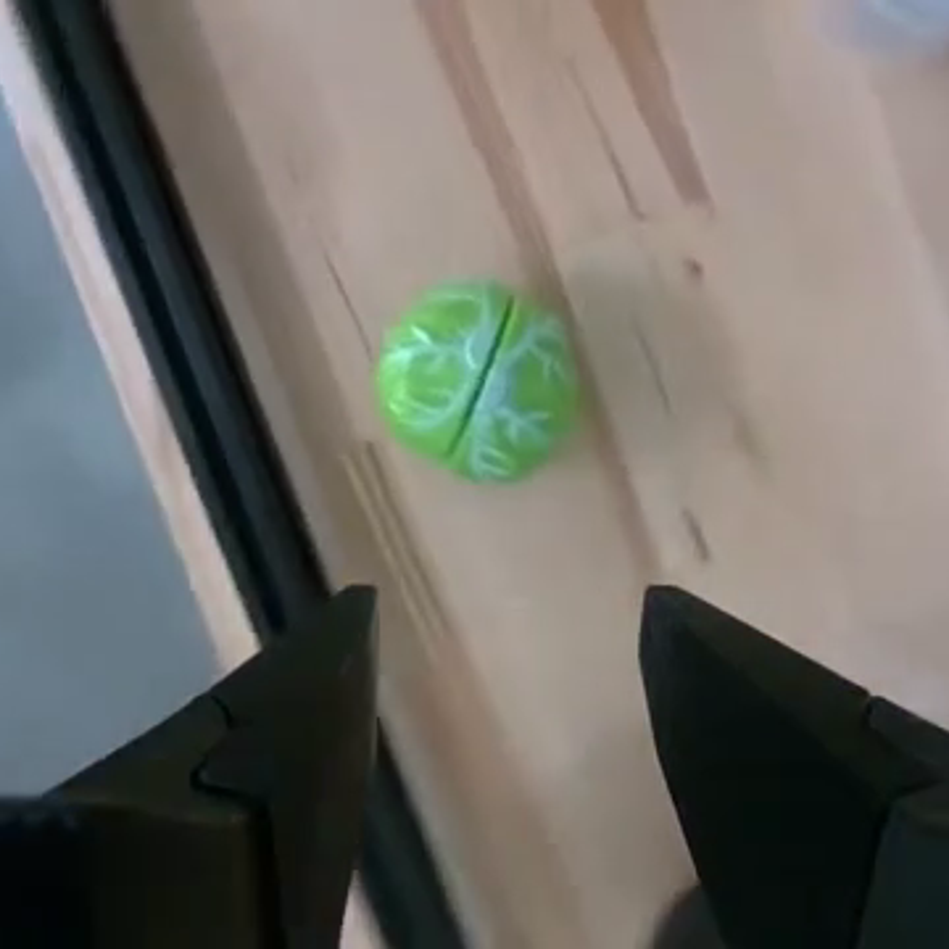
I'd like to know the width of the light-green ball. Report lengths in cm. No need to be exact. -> 5
